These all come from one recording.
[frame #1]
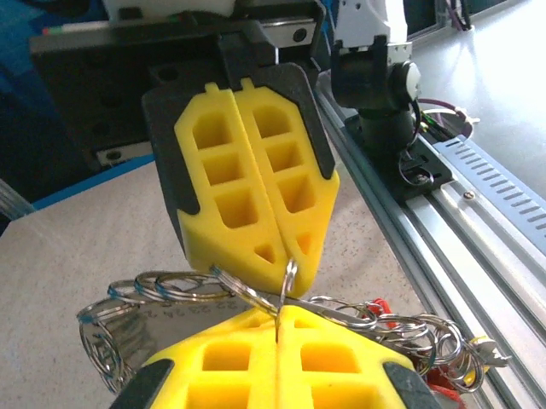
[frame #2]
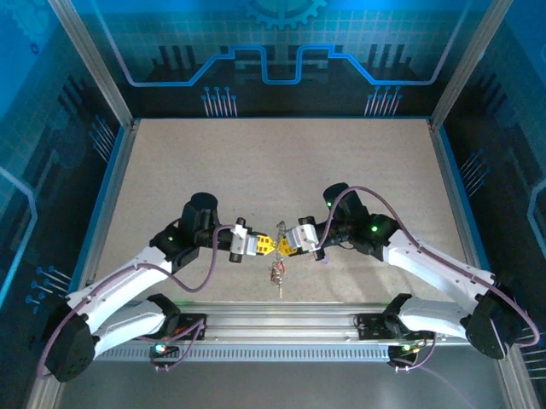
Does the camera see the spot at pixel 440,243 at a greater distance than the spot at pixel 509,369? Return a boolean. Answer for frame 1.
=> true
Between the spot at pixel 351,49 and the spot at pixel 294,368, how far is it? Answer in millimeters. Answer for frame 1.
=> 362 mm
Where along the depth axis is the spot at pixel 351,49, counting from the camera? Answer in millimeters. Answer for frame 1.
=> 354 mm
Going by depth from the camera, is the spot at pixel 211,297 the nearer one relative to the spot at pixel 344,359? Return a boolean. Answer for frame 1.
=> false
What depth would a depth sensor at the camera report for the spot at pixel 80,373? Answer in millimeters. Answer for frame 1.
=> 372 mm
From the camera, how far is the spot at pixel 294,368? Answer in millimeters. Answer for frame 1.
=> 61 mm
